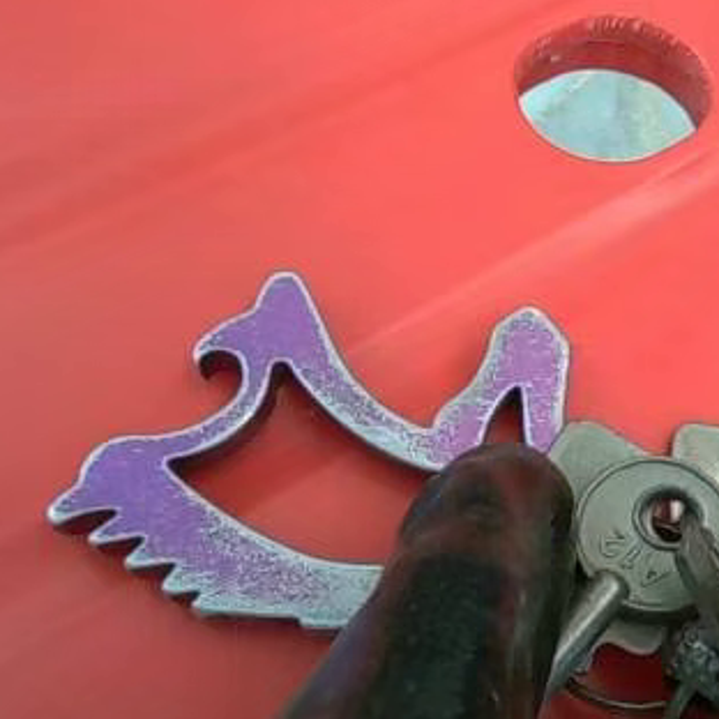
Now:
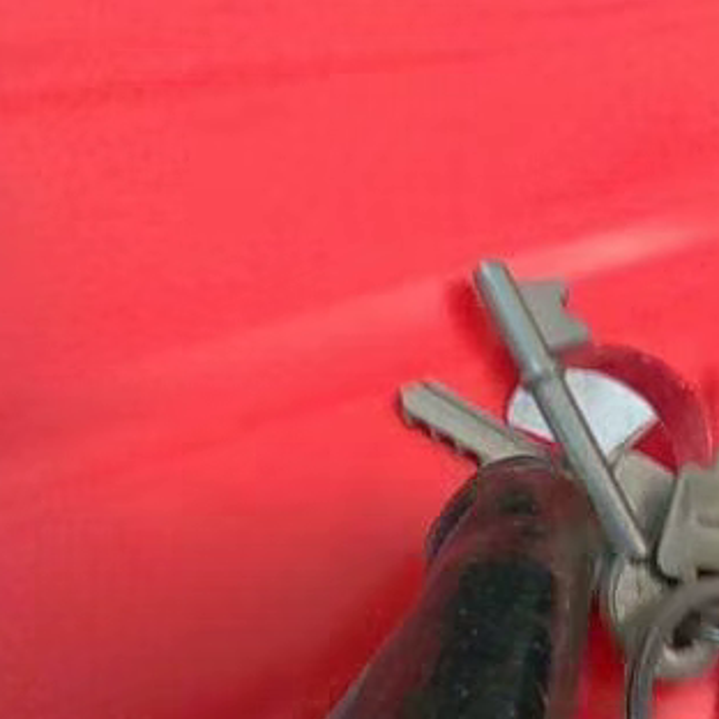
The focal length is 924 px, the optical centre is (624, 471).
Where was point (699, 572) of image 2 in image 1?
moved
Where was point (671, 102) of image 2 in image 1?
out of view
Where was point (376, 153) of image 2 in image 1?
out of view
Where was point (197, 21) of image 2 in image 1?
out of view
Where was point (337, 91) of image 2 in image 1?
out of view
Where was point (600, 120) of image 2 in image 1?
out of view
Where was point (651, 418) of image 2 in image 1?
moved
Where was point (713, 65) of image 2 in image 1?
out of view
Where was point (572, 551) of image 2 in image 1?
on the gripper
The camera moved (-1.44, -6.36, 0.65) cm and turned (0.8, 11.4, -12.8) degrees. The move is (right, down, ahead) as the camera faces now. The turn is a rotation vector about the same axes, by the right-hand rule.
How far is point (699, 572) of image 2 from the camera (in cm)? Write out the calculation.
Match in image 1: it moved, so can't triangulate
Depth ~ 12.8 cm
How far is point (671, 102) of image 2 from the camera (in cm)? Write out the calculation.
Match in image 1: out of view, so can't triangulate
Depth ~ 17.3 cm
